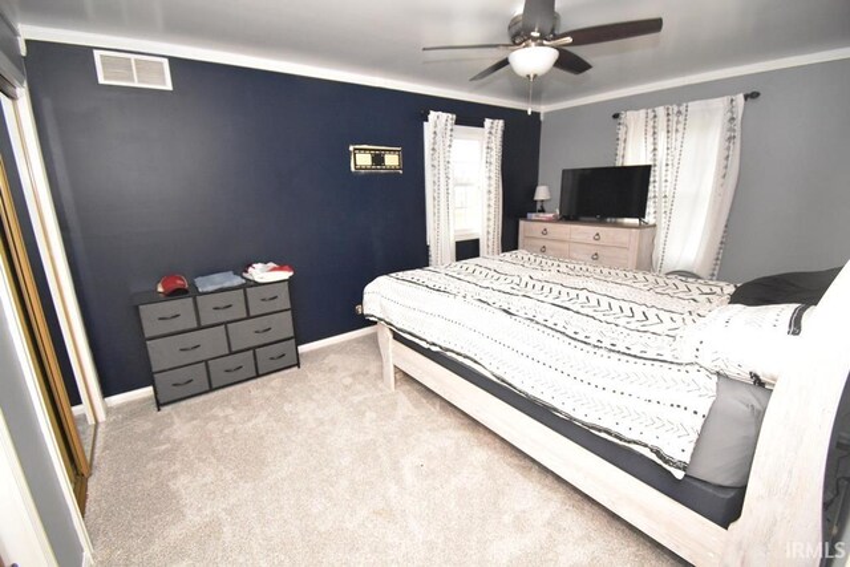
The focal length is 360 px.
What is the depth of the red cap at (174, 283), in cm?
243.4
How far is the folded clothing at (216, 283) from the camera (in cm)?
261.1
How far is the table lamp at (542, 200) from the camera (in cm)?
458.2
